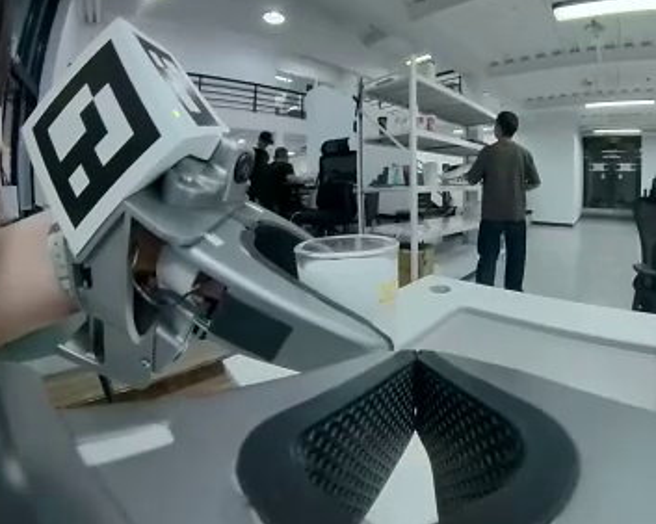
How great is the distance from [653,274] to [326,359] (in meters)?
1.393

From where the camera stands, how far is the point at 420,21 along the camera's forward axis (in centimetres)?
199.2

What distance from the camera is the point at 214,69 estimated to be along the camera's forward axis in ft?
19.344

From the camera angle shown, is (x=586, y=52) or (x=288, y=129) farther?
(x=288, y=129)

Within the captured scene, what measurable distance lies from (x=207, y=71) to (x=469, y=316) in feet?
25.062

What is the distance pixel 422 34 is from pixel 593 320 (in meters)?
3.024

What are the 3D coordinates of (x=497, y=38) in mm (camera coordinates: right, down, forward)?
(1724, -2545, 2157)

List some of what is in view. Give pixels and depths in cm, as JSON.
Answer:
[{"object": "cup", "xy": [350, 279], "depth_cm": 14.1}]

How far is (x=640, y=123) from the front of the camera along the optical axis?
2.774 metres

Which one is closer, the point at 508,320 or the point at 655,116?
the point at 508,320

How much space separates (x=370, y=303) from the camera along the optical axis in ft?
0.474

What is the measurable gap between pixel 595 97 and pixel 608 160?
63.26 inches

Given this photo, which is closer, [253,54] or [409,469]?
[409,469]

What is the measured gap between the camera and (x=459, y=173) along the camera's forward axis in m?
2.379

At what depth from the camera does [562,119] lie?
379.1 centimetres

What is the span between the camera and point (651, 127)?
103.04 inches

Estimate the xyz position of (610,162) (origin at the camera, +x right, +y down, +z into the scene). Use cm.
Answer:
(560.4, -196.3, 355.2)

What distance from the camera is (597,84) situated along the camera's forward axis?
2490mm
